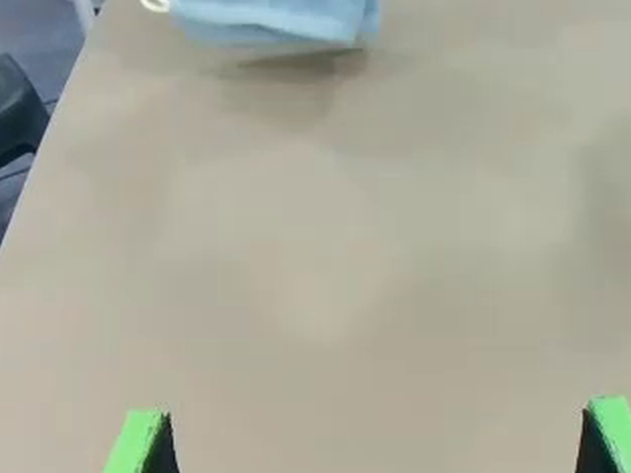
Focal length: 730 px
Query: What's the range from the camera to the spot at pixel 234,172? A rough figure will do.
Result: 22 inches
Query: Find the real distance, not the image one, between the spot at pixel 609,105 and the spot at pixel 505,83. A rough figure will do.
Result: 4 inches
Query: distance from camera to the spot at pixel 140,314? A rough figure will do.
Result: 19 inches
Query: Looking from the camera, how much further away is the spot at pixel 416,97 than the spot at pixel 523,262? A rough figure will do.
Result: 5 inches
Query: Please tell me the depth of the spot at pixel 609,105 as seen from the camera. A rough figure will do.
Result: 23 inches
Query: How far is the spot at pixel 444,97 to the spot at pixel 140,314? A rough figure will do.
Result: 12 inches
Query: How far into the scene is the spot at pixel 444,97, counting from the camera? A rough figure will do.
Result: 24 inches
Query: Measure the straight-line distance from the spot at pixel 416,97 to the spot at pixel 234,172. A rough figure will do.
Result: 7 inches
